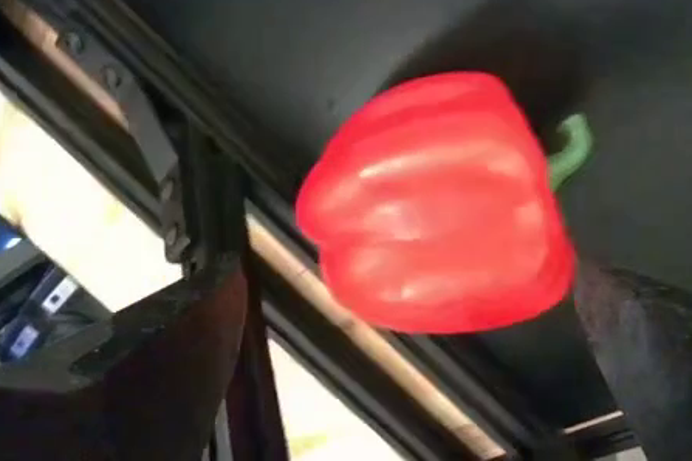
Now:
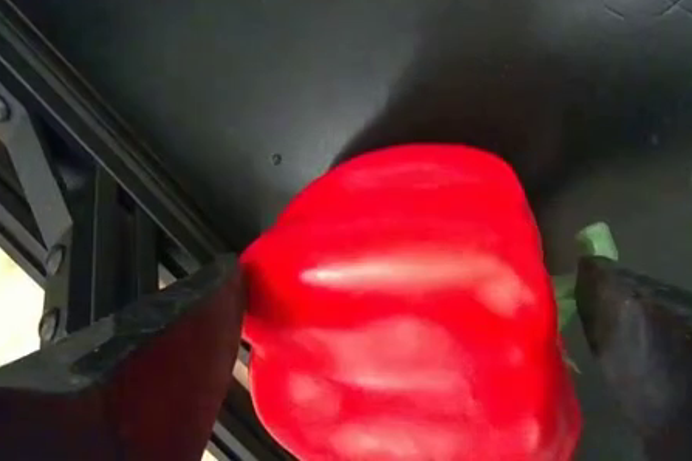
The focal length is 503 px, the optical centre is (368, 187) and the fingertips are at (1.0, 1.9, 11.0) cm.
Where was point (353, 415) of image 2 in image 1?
[399, 263]
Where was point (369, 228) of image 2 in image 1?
[392, 138]
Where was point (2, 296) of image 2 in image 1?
[113, 239]
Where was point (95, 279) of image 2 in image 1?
[199, 207]
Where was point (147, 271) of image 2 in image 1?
[236, 199]
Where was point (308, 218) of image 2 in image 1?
[349, 142]
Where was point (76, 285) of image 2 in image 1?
[188, 208]
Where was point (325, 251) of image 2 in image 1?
[362, 161]
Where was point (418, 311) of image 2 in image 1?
[437, 183]
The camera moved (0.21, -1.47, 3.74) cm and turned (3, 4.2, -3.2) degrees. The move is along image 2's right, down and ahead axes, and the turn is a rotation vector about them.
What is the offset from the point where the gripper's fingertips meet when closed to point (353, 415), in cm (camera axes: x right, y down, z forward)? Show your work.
Same point in image 1: (399, 263)
Lens distortion: small
With the camera's turn undone = (399, 263) rotated by (-3, -4.2, 3.2) degrees = (357, 291)
Parallax in y = 291 - 415 = -124 px
Pixels from centre = 291 - 187 = 104 px
Depth = (focal length · move down - pixels from centre · move ahead) / parallax = (503 · (-1.47) - 104 · 3.74) / (-124) = (-739.41 - 388.96) / (-124) = -1128.37 / (-124) = 9.1 cm
Right of the camera = (x - centre x) · depth / focal length = (353 - 368) · 9.1 / 503 = -0.3 cm
Down from the camera = (y - centre y) · depth / focal length = (415 - 187) · 9.1 / 503 = 4.1 cm
Offset = (right, down, depth) - fingertips = (-0.3, 4.1, 9.1) - (1.0, 1.9, 11.0) = (-1.3, 2.2, -1.9) cm
If I closed now, would that point be between the fingertips? maybe
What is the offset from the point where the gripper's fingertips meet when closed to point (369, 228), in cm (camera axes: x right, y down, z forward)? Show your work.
Same point in image 1: (392, 138)
Lens distortion: small
With the camera's turn undone = (392, 138) rotated by (-3, -4.2, 3.2) degrees = (357, 165)
Parallax in y = 165 - 228 = -63 px
Pixels from centre = 165 - 187 = -22 px
Depth = (focal length · move down - pixels from centre · move ahead) / parallax = (503 · (-1.47) - (-22) · 3.74) / (-63) = (-739.41 - (-82.28)) / (-63) = -657.13 / (-63) = 10.4 cm
Right of the camera = (x - centre x) · depth / focal length = (369 - 368) · 10.4 / 503 = 0.0 cm
Down from the camera = (y - centre y) · depth / focal length = (228 - 187) · 10.4 / 503 = 0.8 cm
Offset = (right, down, depth) - fingertips = (0.0, 0.8, 10.4) - (1.0, 1.9, 11.0) = (-1.0, -1.1, -0.6) cm
If I closed now, would that point be between the fingertips? maybe
